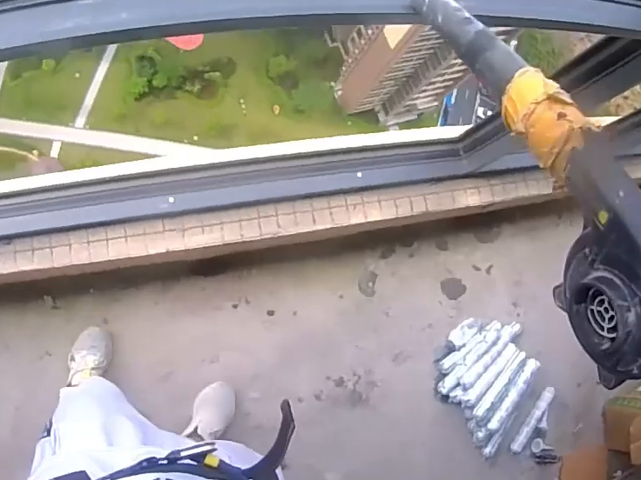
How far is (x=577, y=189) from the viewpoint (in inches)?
14.56

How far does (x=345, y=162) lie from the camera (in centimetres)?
134.9

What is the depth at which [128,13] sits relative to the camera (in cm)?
42.4

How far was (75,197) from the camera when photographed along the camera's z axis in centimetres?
114.3

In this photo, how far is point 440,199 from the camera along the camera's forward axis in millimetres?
1469

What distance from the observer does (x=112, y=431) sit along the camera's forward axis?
0.615 metres

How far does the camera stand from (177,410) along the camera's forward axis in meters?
1.423

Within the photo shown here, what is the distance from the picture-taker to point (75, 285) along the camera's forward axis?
4.429ft

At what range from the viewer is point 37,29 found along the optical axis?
40.6 cm
